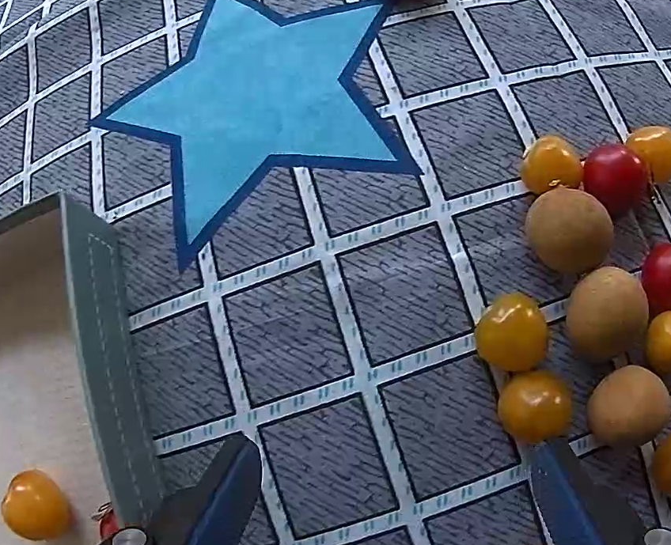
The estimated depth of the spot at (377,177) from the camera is 162 millimeters.
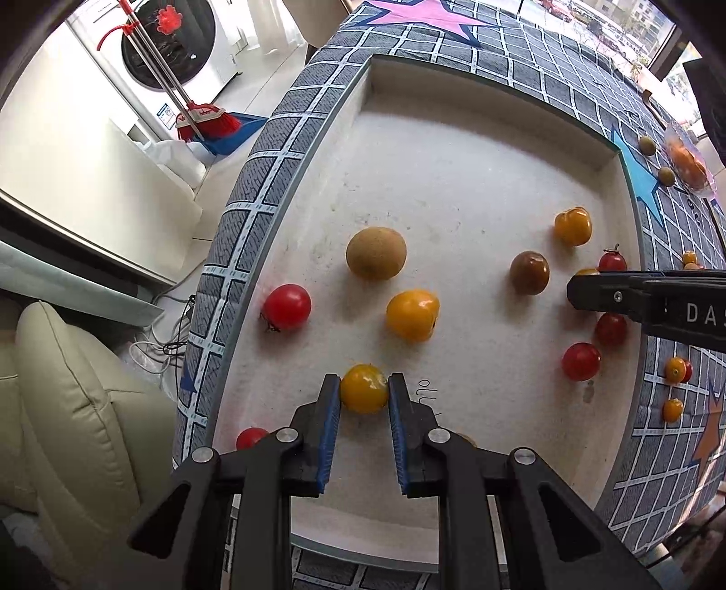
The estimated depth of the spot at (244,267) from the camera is 147 millimeters.
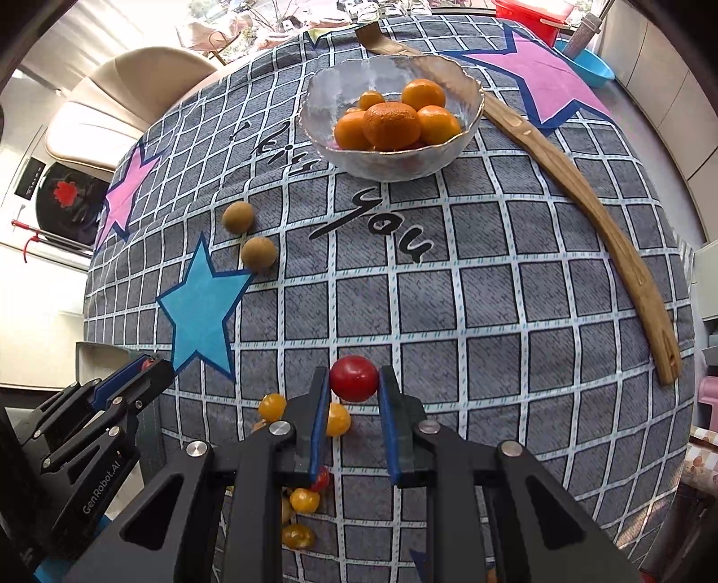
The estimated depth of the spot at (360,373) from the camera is 110 millimeters.
